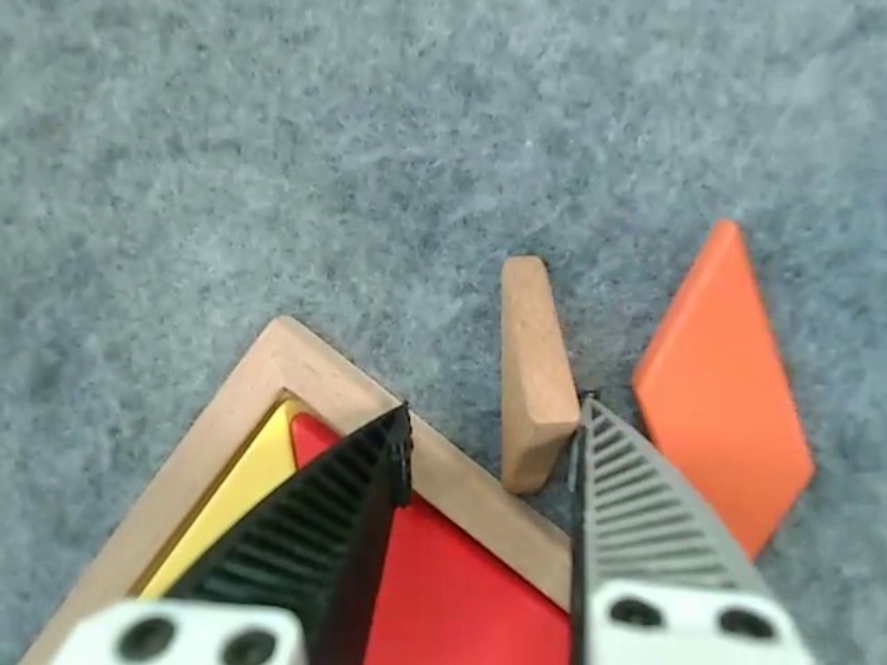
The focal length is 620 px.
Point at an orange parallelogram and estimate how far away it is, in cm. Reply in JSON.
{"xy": [722, 376], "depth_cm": 11.0}
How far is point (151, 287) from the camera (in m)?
0.130
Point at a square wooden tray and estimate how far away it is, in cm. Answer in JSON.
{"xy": [279, 347], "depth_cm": 12.1}
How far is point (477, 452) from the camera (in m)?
0.129
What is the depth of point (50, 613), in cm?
15.1
